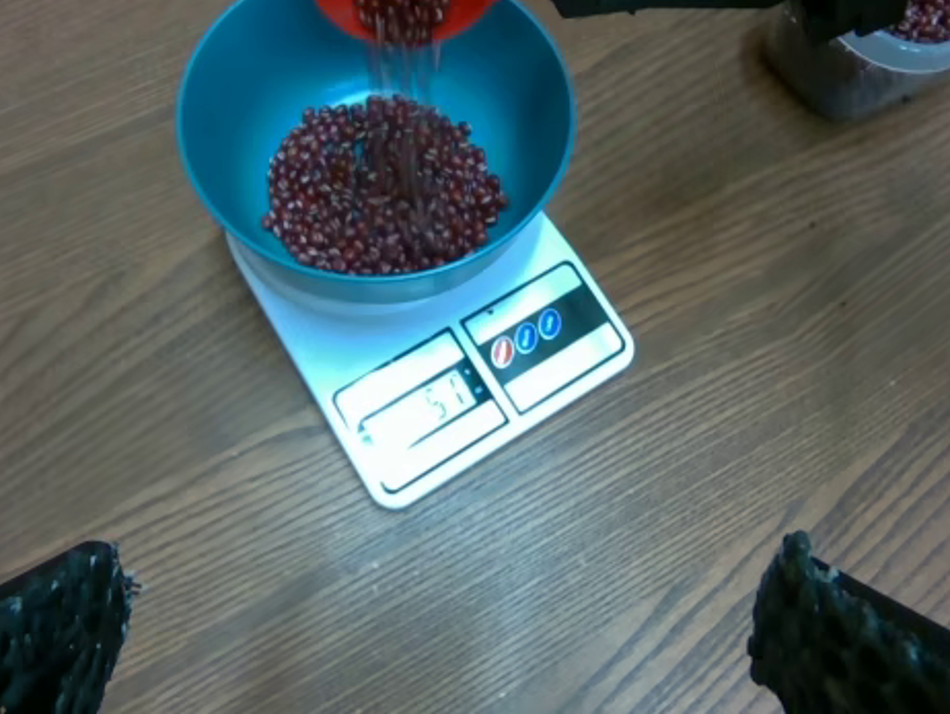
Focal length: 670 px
displacement to the blue bowl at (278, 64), fingertip origin, gripper axes
(1) 86 mm to the left, 52 mm up, 283 mm forward
(2) 86 mm to the right, 52 mm down, 283 mm forward
(3) 86 mm to the right, 52 mm up, 283 mm forward
(4) 86 mm to the left, 52 mm down, 283 mm forward
=> (1) 86 mm to the left, 52 mm up, 283 mm forward
State the lateral offset of the white kitchen scale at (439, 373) with respect to the gripper tips. No need to be exact.
=> 7 mm to the left.
How much distance separates the camera from the white kitchen scale?
(1) 171 mm
(2) 628 mm
(3) 328 mm
=> (3) 328 mm
